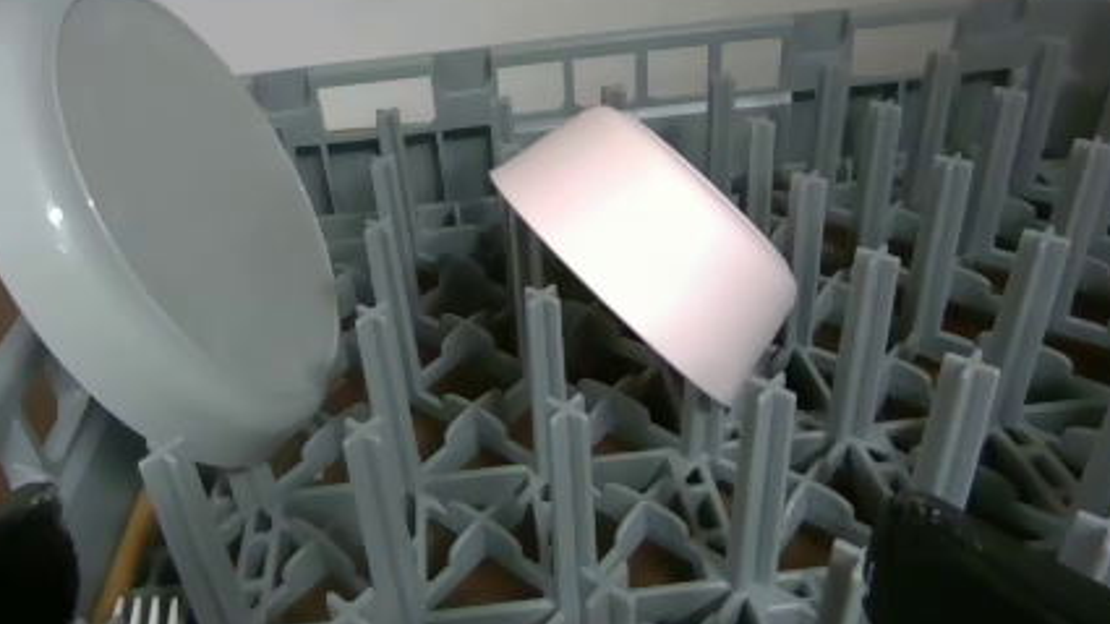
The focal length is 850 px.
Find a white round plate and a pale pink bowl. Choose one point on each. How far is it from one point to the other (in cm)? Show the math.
White round plate: pixel (142, 210), depth ≈ 24.7 cm
Pale pink bowl: pixel (628, 212), depth ≈ 26.5 cm
Gap across the image ≈ 14.5 cm
Depth gap = 26.5 - 24.7 = 1.8 cm
Straight-line distance = √(gap across the image² + depth gap²) = √(14.5² + 1.8²) = 14.6 cm
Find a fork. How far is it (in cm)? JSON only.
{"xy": [158, 614], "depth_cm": 24.5}
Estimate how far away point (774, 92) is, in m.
0.452
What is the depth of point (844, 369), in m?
0.286
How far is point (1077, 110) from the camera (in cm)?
45.4
